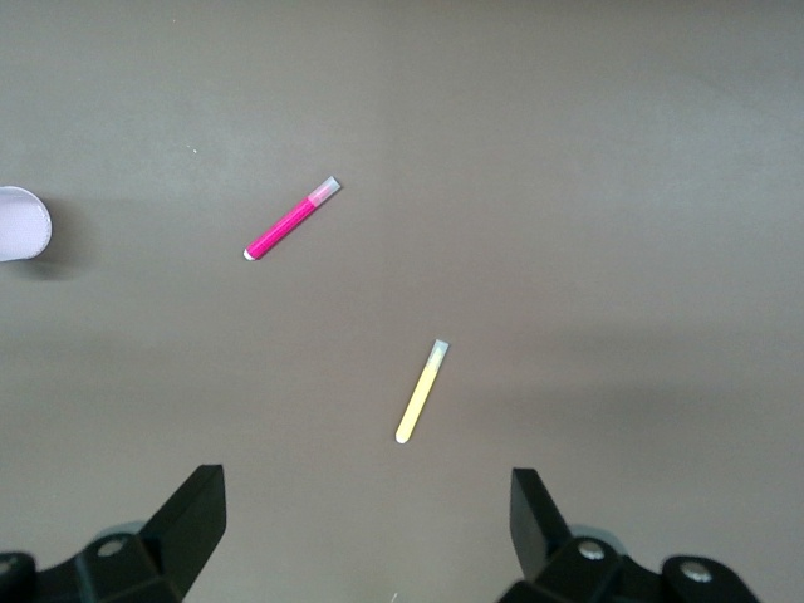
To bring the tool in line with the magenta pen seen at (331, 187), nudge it left.
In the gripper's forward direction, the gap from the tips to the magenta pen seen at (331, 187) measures 40 cm.
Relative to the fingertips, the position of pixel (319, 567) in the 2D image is lower.
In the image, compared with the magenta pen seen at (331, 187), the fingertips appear lower.
